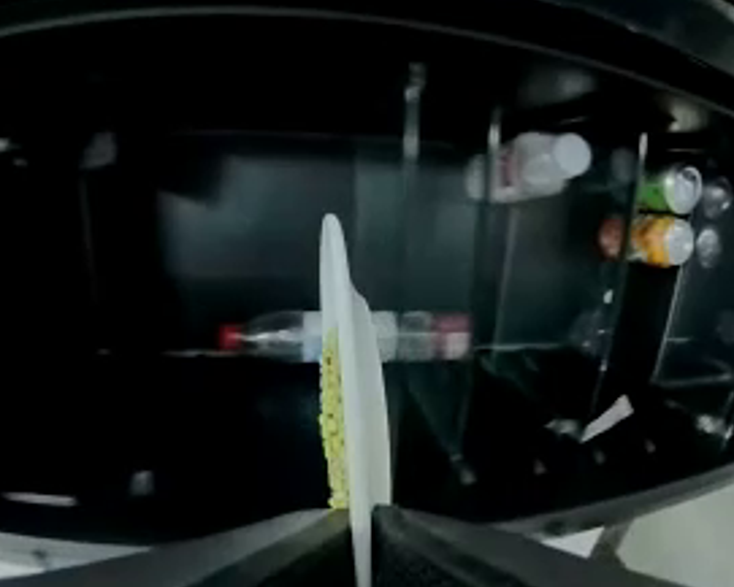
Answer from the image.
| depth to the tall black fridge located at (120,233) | 0.458 metres |
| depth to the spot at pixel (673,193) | 0.406 metres |
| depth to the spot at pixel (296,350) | 0.485 metres |
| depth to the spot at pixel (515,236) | 0.523 metres |
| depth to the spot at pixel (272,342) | 0.483 metres |
